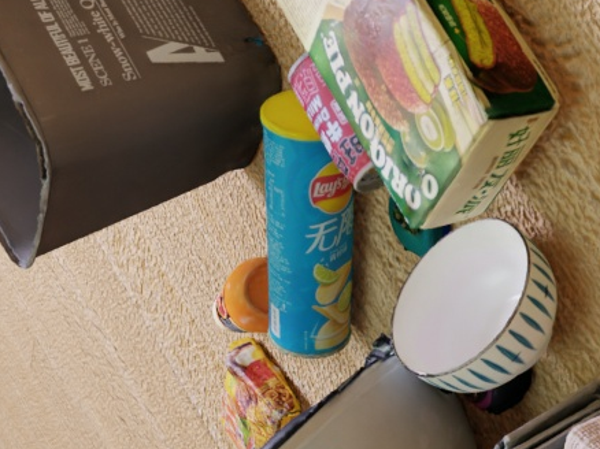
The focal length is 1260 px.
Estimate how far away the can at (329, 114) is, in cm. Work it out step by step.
Edge pixels: (295, 61), (369, 191)
True size parallel to the image plane ≈ 10.4 cm
Size in the image = √((369 - 295)² + (191 - 61)²) = 150 px
Depth = focal length × true size / size in the image = 1260 × 10.4 / 150 = 87.4 cm
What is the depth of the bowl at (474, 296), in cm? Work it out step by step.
Edge pixels: (474, 221), (474, 394)
True size parallel to the image plane ≈ 11.4 cm
Size in the image = 394 - 221 = 173 px
Depth = focal length × true size / size in the image = 1260 × 11.4 / 173 = 83.0 cm
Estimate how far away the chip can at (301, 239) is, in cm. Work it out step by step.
Edge pixels: (292, 91), (303, 356)
True size parallel to the image plane ≈ 20.8 cm
Size in the image = √((303 - 292)² + (356 - 91)²) = 265 px
Depth = focal length × true size / size in the image = 1260 × 20.8 / 265 = 98.9 cm
